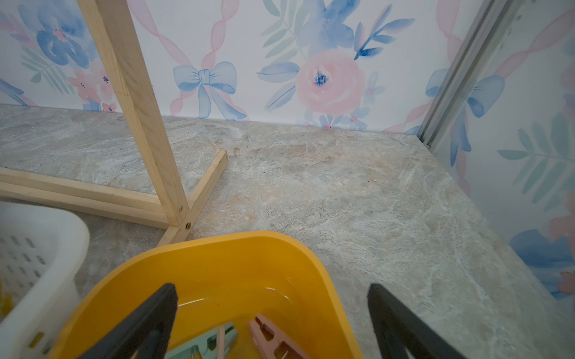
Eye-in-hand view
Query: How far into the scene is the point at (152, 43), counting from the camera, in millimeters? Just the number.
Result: 424
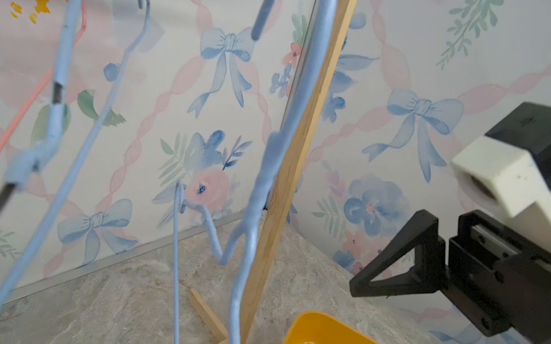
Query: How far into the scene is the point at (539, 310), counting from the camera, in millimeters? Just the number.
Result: 199
